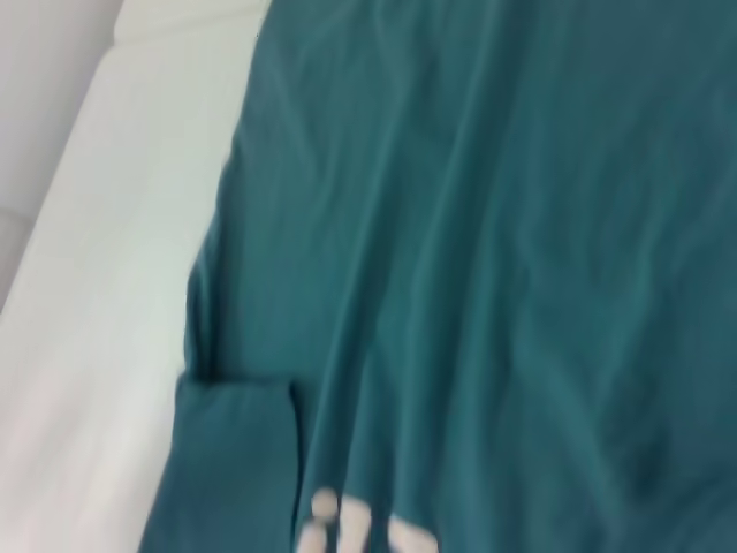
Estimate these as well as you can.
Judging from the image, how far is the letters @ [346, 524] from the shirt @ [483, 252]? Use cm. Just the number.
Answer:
14.3
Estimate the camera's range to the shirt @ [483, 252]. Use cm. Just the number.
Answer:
33.1
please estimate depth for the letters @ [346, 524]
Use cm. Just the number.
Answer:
32.8
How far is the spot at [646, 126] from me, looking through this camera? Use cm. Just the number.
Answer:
29.8
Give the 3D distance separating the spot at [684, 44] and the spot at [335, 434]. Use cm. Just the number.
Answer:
23.9
